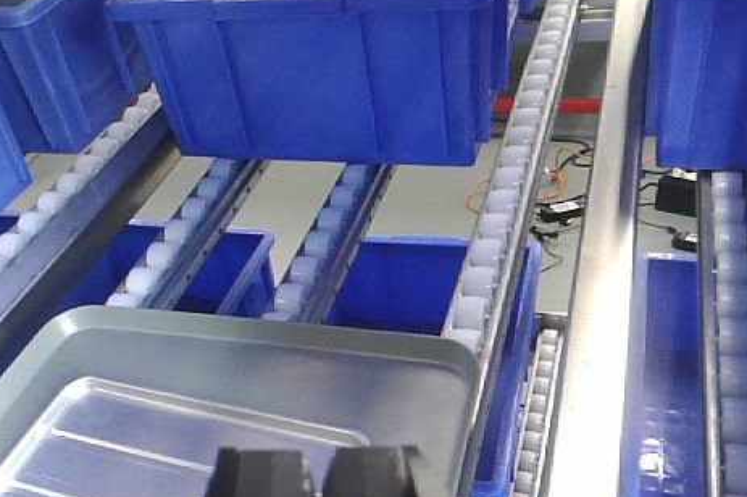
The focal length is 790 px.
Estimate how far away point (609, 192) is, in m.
0.626
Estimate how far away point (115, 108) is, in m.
0.897
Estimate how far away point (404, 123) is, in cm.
73.0
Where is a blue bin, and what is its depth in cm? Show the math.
Location: (300, 41)
Endpoints: (142, 44), (507, 44)
Apparent size = 507 - 142 = 365 px
True size ≈ 35.1 cm
Depth = focal length * true size / apparent size = 790 * 35.1 / 365 = 76.0 cm
